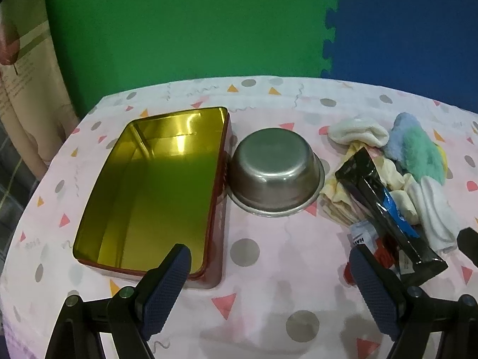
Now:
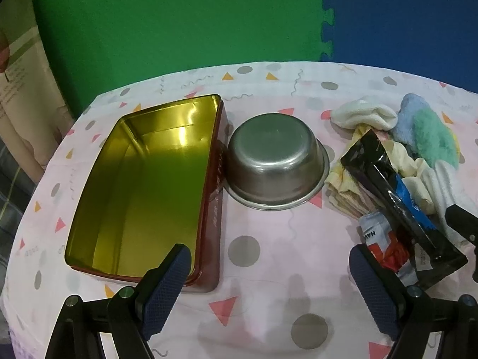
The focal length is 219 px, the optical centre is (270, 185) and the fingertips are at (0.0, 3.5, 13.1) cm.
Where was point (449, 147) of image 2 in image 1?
[436, 164]
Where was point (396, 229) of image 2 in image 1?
[382, 237]
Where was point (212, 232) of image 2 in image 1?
[217, 233]
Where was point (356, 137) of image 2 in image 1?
[350, 153]
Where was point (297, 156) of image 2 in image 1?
[296, 169]
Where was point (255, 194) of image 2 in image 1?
[256, 201]
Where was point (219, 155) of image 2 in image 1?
[224, 164]
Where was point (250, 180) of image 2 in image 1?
[252, 188]
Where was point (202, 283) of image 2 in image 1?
[206, 280]
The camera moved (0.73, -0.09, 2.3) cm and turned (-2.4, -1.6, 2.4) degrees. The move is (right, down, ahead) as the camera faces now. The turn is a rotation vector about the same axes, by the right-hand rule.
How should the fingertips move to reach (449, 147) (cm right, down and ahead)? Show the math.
Same point in image 1: (436, 164)
Lens distortion: too large to triangulate
Depth ≈ 19.5 cm
Right of the camera ≈ 21.6 cm
Down from the camera ≈ -4.6 cm
Offset = (right, down, depth) - fingertips = (21.6, -4.6, 19.5) - (0.0, 3.5, 13.1) = (21.6, -8.1, 6.4) cm
Between the fingers? no
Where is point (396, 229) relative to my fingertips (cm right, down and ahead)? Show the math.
Same point in image 1: (382, 237)
Lens distortion: too large to triangulate
Depth ≈ 17.2 cm
Right of the camera ≈ 11.4 cm
Down from the camera ≈ 4.0 cm
Offset = (right, down, depth) - fingertips = (11.4, 4.0, 17.2) - (0.0, 3.5, 13.1) = (11.4, 0.5, 4.1) cm
Between the fingers? no
